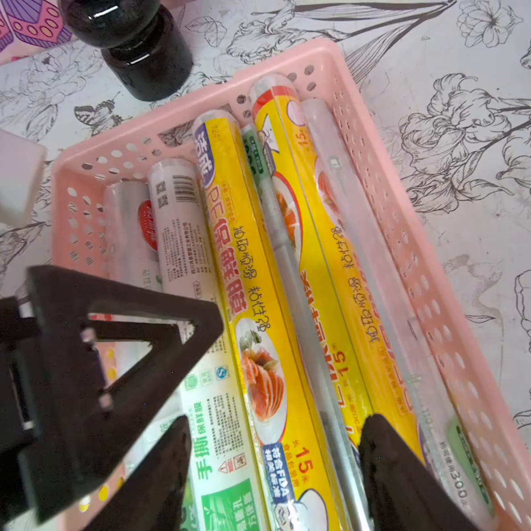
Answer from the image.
**Question:** Find the left/right offset of the pink basket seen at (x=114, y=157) relative to the tips of the gripper. Give it in m. Return JSON. Positive means left.
**Answer:** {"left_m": 0.147}

**Question:** Give the along-axis distance from the fingertip plane to the pink basket. Give it in m. Return JSON.
**Answer:** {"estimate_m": 0.213}

**Question:** To point directly at the pink basket, which way does the arm need to shift in the wrist camera view, upward or downward? Return JSON.
**Answer:** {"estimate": "up"}

